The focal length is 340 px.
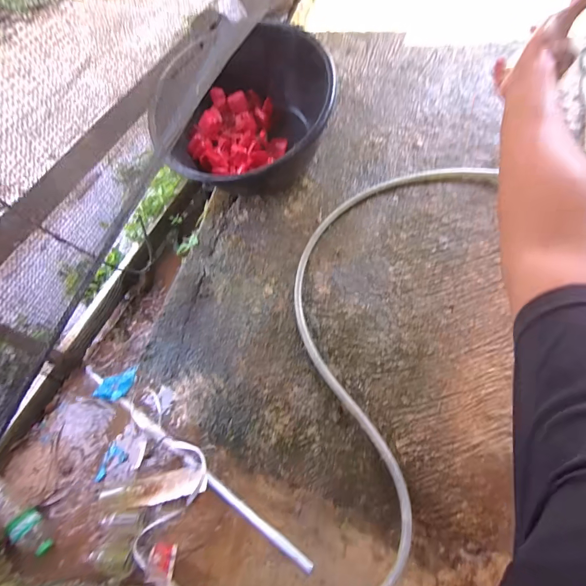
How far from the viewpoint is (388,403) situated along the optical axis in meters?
0.861

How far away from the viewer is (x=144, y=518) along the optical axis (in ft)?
2.793

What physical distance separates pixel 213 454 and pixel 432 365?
0.615 m

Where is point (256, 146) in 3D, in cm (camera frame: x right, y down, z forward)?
(-12.1, -48.4, 112.9)

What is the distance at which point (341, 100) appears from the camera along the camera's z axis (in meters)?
1.191

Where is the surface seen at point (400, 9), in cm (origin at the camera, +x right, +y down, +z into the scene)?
(45.1, -118.6, 140.1)

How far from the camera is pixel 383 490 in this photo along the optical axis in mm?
815

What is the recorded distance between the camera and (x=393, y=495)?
80.5cm

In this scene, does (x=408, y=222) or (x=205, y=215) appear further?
(x=205, y=215)

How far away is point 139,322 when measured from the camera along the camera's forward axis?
3.802 feet

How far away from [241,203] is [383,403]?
2.494 feet

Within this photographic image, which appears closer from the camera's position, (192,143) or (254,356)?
(254,356)

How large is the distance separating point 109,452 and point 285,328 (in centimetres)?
57.5

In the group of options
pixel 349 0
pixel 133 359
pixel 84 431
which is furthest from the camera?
pixel 349 0

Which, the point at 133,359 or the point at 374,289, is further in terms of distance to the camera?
the point at 133,359

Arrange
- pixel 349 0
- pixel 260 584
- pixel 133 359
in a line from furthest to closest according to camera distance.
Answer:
pixel 349 0 → pixel 133 359 → pixel 260 584

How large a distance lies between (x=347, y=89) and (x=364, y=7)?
0.510 meters

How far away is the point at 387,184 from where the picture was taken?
3.431 ft

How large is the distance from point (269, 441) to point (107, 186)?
0.872 meters

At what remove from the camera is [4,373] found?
1112 mm

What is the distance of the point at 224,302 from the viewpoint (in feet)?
3.460

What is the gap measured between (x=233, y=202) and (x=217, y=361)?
526mm

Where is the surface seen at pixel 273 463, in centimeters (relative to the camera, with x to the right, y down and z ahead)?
(-4.9, 43.5, 87.9)
